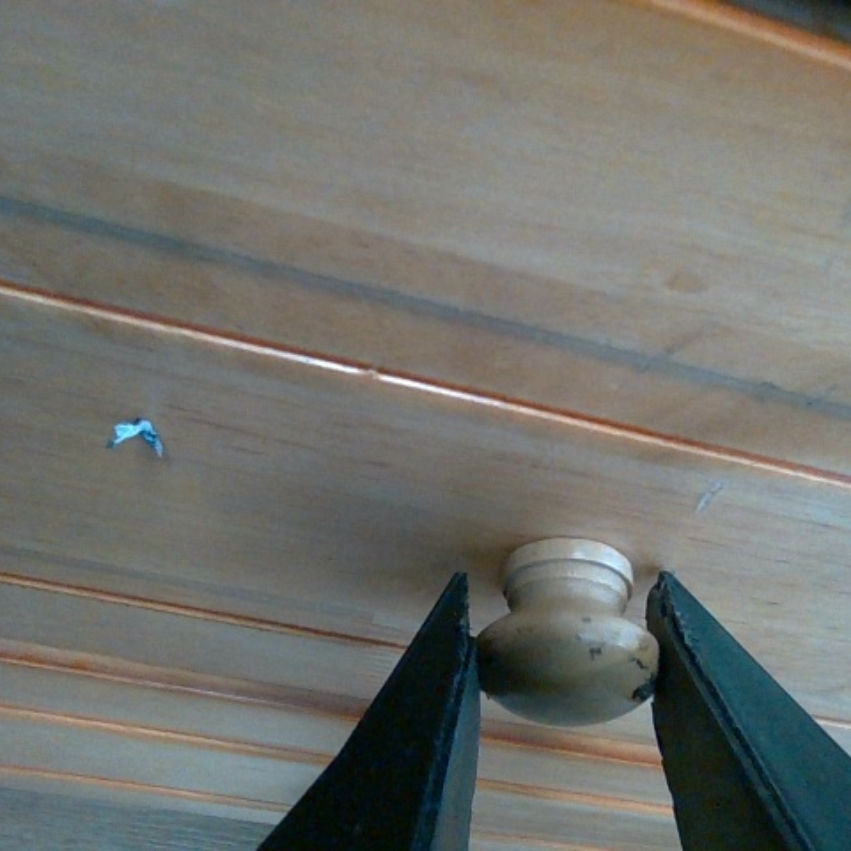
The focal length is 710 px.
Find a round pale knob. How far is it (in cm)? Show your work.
Position in the image: (569, 644)
Edges: (568, 538), (568, 726)
Apparent size = 726 - 538 = 188 px
Real size: about 2.3 cm
Depth = focal length * real size / apparent size = 710 * 2.3 / 188 = 8.7 cm
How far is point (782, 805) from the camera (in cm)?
6.0
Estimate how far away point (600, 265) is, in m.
0.061
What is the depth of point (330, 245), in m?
0.061
